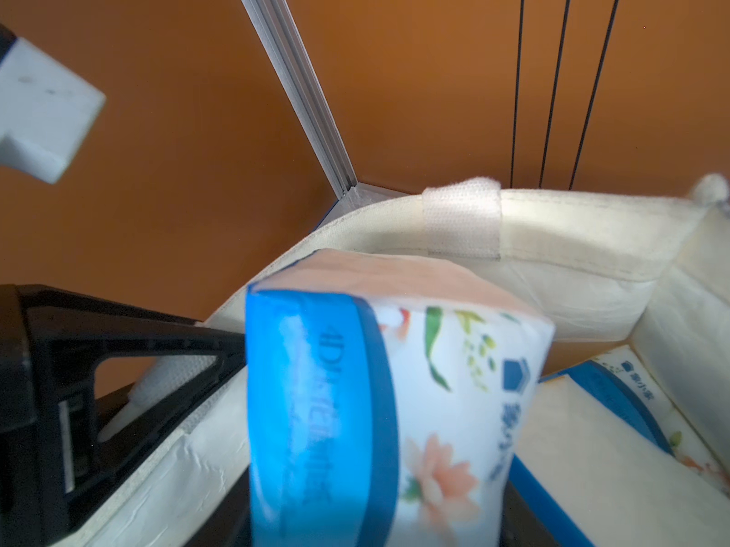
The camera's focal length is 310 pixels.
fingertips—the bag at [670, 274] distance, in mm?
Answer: The bag at [670, 274] is 122mm away.
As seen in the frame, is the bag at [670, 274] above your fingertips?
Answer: Yes.
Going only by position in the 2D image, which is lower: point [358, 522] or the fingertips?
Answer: In the 2D image, point [358, 522] appears lower than the fingertips.
